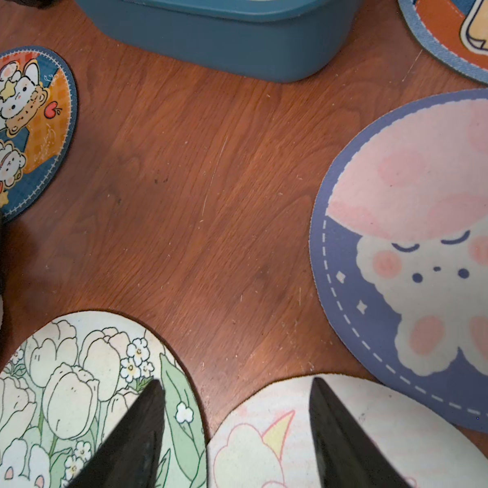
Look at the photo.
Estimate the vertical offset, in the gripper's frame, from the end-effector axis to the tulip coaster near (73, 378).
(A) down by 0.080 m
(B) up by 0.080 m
A
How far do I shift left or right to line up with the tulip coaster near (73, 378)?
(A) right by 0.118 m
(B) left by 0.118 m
B
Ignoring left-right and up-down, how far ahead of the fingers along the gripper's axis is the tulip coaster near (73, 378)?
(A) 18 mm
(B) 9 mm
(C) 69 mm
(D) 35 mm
C
